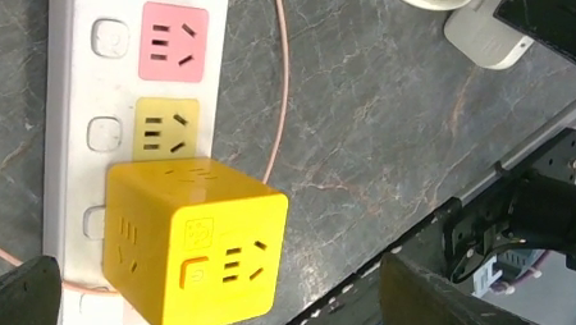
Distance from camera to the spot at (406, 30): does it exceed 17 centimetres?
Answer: Yes.
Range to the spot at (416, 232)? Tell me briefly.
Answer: 47.0 centimetres from the camera.
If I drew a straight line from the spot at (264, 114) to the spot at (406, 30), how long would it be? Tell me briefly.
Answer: The distance is about 12.9 centimetres.
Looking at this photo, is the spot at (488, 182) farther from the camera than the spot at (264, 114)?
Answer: Yes.
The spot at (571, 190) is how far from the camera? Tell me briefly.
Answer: Its depth is about 50.6 centimetres.
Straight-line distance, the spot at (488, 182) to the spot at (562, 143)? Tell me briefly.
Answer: approx 10.6 centimetres
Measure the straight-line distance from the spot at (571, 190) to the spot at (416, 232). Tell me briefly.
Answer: Close to 14.6 centimetres.
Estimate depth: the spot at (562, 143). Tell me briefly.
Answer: Roughly 57.0 centimetres from the viewpoint.
